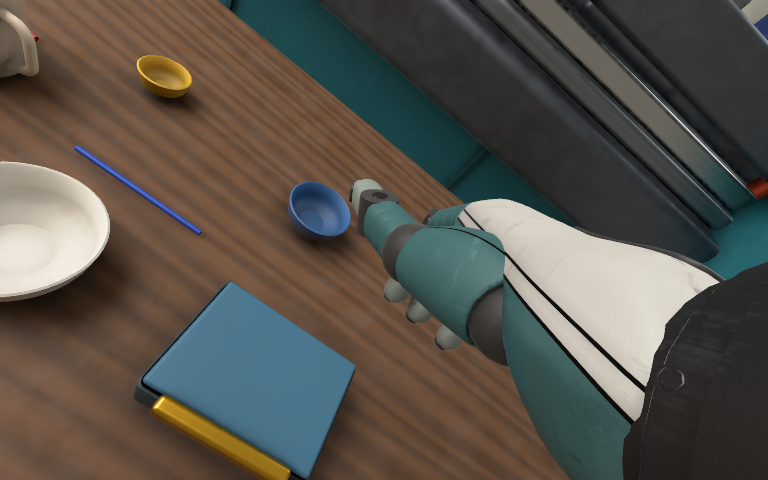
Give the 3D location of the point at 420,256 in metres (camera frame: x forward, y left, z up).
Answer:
(0.107, -0.011, -0.005)

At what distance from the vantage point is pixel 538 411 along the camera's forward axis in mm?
67

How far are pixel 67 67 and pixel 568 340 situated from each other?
2.198 feet

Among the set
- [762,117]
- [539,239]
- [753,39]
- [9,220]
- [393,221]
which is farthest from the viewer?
[762,117]

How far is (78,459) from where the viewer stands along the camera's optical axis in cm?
29.7

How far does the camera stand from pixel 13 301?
1.072 ft

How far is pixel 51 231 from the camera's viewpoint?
0.365 m

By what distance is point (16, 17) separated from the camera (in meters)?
0.376

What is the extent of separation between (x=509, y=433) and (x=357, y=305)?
317 mm

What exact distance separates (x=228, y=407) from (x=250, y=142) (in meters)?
0.420

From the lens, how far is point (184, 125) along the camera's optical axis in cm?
53.6

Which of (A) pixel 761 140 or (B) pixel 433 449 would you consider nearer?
(B) pixel 433 449

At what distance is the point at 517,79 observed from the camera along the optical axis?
907 mm

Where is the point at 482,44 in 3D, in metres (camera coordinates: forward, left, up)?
(0.885, -0.244, 0.484)

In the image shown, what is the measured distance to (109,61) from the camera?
52.3cm

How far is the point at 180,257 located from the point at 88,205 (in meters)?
0.103

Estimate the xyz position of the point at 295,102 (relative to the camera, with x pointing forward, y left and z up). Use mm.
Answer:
(715, 177, 275)

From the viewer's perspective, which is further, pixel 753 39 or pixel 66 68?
pixel 753 39

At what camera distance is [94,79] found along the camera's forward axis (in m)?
0.494

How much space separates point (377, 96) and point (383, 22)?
25.0 cm

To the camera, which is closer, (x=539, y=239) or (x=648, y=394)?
(x=648, y=394)

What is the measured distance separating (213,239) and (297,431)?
0.261 meters

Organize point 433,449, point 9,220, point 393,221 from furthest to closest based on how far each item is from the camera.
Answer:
point 433,449
point 9,220
point 393,221
